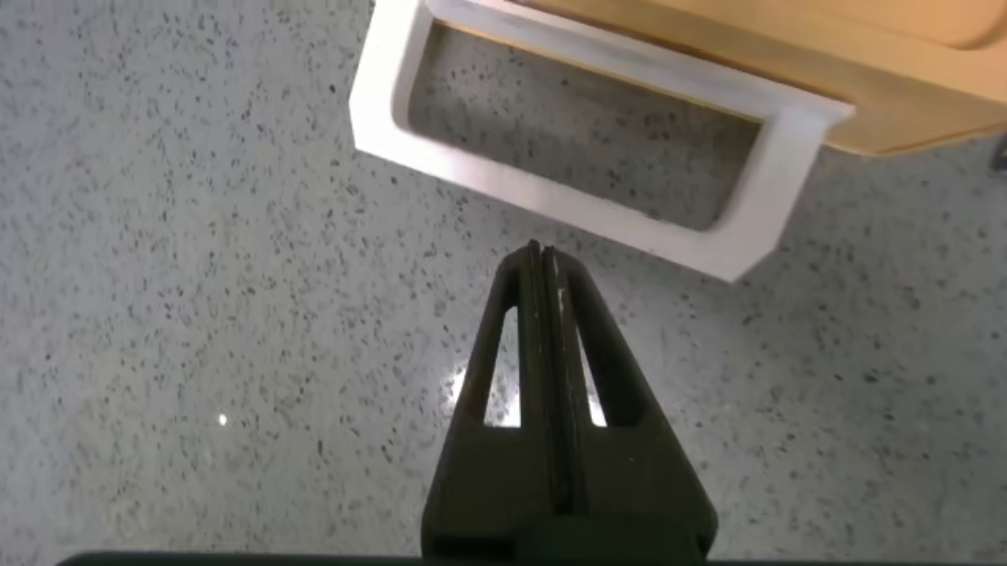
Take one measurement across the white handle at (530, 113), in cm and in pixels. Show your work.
True size ≈ 14.5 cm
Edges: (360, 61), (798, 196)
Size in pixels = √((798 − 360)² + (196 − 61)²) = 458 px
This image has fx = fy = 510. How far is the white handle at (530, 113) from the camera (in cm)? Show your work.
Depth = focal length × true size ÷ size in pixels = 510 × 14.5 ÷ 458 = 16.1 cm
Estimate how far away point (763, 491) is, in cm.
20.6
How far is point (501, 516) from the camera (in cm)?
6.8
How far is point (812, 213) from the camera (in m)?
0.190
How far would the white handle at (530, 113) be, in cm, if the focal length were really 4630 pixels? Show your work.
Depth = focal length × true size ÷ size in pixels = 4630 × 14.5 ÷ 458 = 146.6 cm
